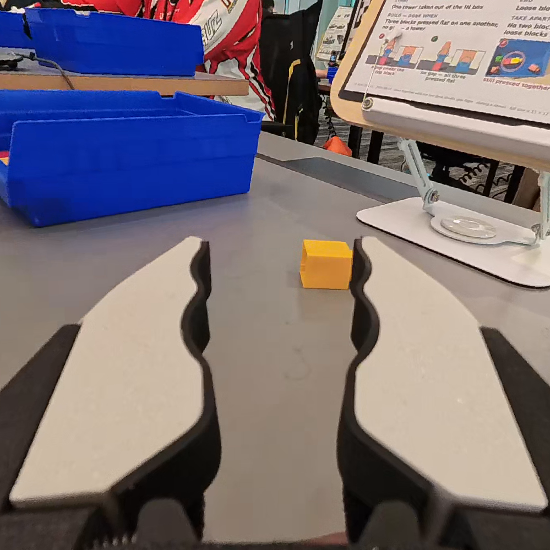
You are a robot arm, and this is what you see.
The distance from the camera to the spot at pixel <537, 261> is 45.4 cm.
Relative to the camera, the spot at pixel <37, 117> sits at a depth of 56.7 cm.
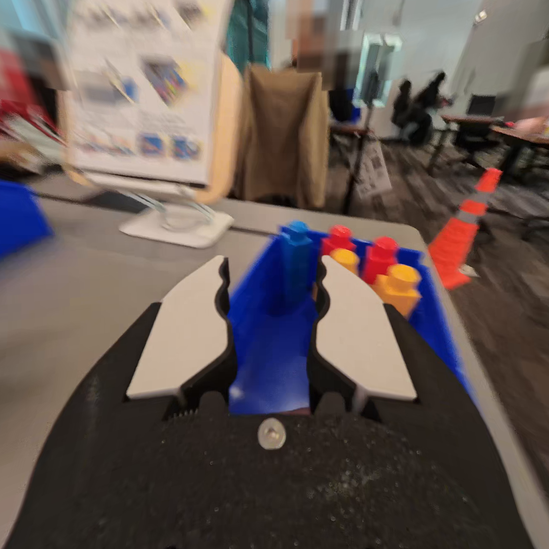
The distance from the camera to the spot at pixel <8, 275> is 41.1 cm.
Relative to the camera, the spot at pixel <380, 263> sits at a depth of 28.2 cm.
